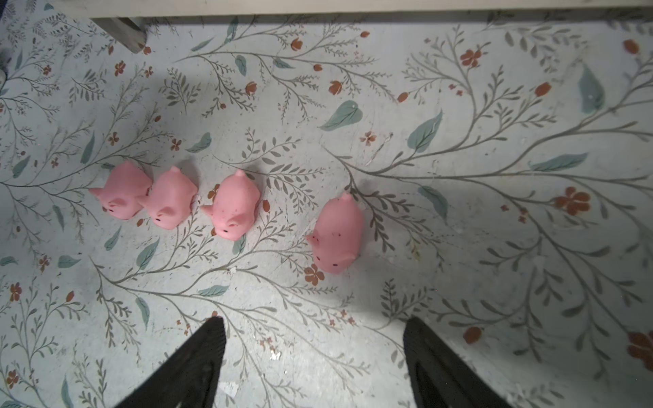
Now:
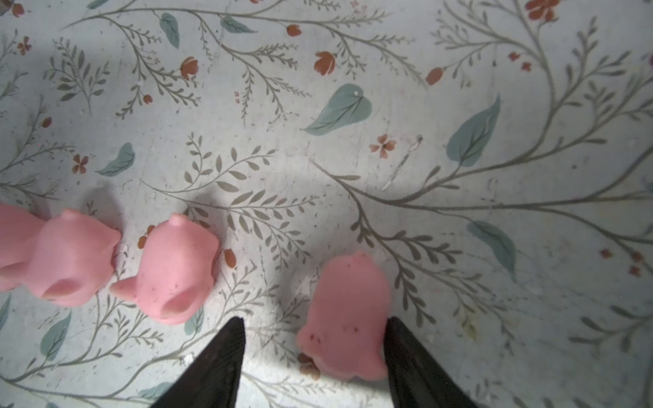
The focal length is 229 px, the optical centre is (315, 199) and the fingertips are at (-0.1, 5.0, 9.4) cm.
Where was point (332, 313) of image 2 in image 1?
[326, 225]
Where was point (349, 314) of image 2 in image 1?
[336, 226]
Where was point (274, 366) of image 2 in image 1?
[288, 275]
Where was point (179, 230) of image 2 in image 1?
[240, 178]
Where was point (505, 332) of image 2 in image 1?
[438, 257]
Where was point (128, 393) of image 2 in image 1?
[191, 291]
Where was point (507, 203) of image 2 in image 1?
[444, 175]
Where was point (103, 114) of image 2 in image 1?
[194, 114]
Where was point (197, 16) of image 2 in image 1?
[258, 57]
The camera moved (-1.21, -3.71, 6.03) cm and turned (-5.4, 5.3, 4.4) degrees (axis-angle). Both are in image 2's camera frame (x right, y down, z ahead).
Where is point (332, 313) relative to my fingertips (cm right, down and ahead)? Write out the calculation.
In image 1: (326, 225)
Lens distortion: small
With the camera's turn undone = (326, 225) rotated by (5.4, -5.3, -4.4) degrees = (306, 203)
Parallax in y = 203 - 313 = -110 px
Pixels from centre = 203 - 199 = 4 px
Depth = (focal length × move down - pixels from centre × move ahead) / parallax = (229 × (-3.71) - 4 × 6.03) / (-110) = (-849.59 - 24.12) / (-110) = -873.71 / (-110) = 7.9 cm
Right of the camera ≈ 0.6 cm
Down from the camera ≈ 3.7 cm
Offset = (right, down, depth) - fingertips = (0.6, 3.7, 7.9) - (-0.1, 5.0, 9.4) = (0.7, -1.3, -1.5) cm
Would the fingertips close on that exact spot? no
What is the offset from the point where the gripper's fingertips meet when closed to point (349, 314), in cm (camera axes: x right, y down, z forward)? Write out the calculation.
In image 1: (336, 226)
Lens distortion: small
With the camera's turn undone = (336, 226) rotated by (5.4, -5.3, -4.4) degrees = (316, 203)
Parallax in y = 203 - 314 = -111 px
Pixels from centre = 203 - 199 = 4 px
Depth = (focal length × move down - pixels from centre × move ahead) / parallax = (229 × (-3.71) - 4 × 6.03) / (-111) = (-849.59 - 24.12) / (-111) = -873.71 / (-111) = 7.9 cm
Right of the camera ≈ 1.2 cm
Down from the camera ≈ 3.7 cm
Offset = (right, down, depth) - fingertips = (1.2, 3.7, 7.9) - (-0.1, 5.0, 9.4) = (1.3, -1.3, -1.5) cm
Would the fingertips close on that exact spot? no
